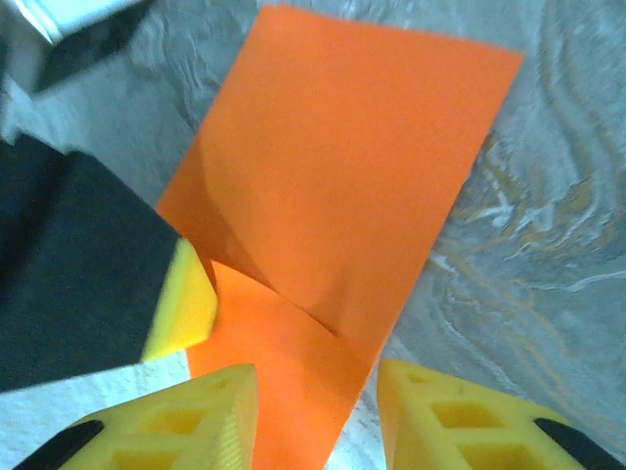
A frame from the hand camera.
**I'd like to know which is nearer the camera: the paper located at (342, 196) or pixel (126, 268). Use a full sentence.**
In the depth comparison of the paper located at (342, 196) and pixel (126, 268), the closer one is pixel (126, 268).

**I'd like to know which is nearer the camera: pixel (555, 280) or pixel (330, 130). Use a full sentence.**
In the depth comparison of pixel (555, 280) and pixel (330, 130), the closer one is pixel (555, 280).

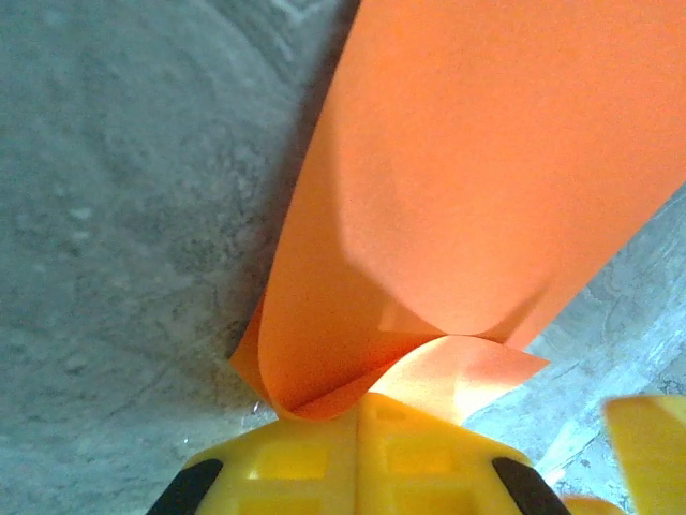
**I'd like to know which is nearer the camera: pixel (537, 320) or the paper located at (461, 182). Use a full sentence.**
In the depth comparison of pixel (537, 320) and the paper located at (461, 182), the closer one is the paper located at (461, 182).

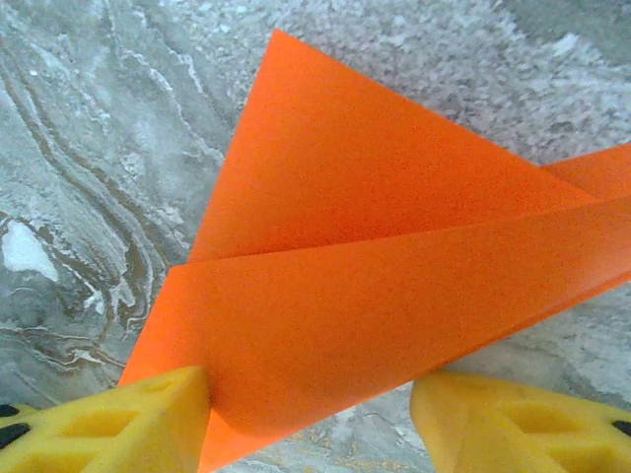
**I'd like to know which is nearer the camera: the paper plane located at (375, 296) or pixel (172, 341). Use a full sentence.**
In the depth comparison of the paper plane located at (375, 296) and pixel (172, 341), the closer one is the paper plane located at (375, 296).

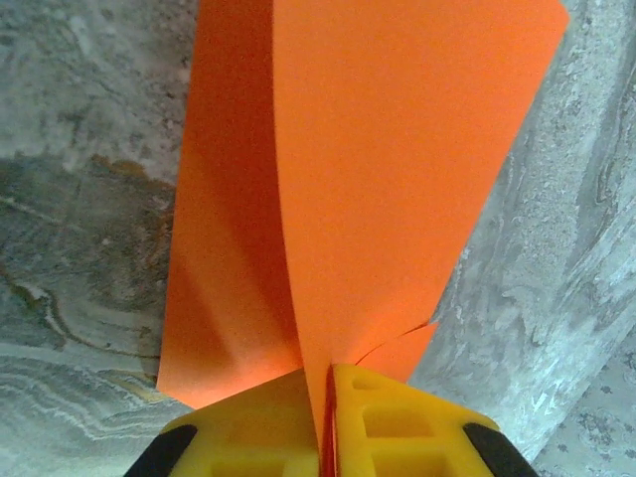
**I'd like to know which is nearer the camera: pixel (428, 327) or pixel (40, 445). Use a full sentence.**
In the depth comparison of pixel (428, 327) and pixel (40, 445), the closer one is pixel (40, 445).

